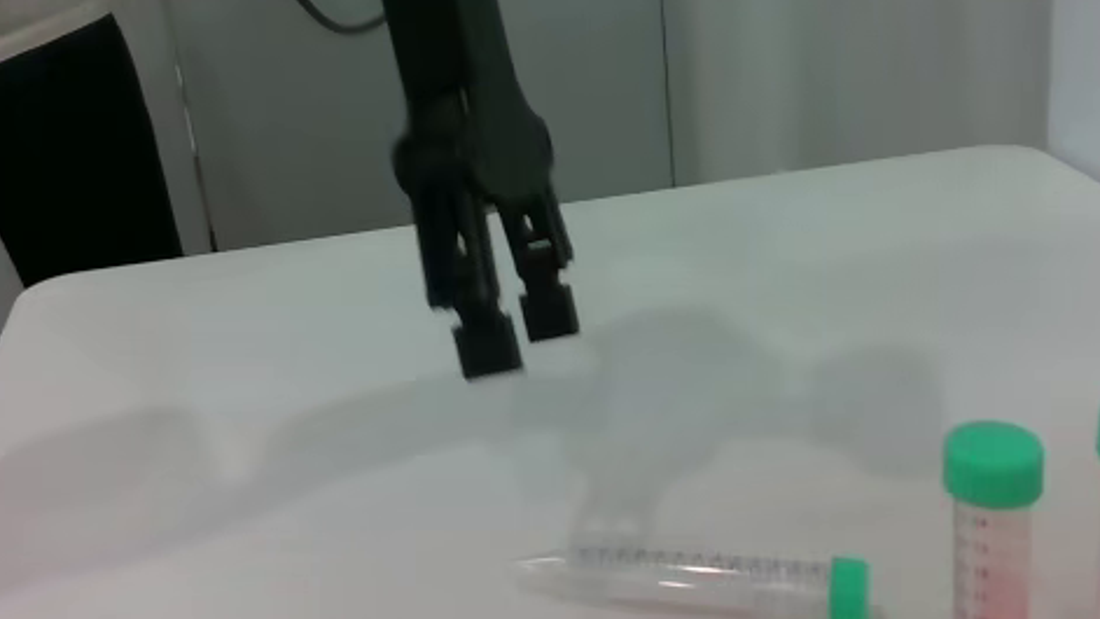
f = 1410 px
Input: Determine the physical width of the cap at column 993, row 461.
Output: About 20 millimetres
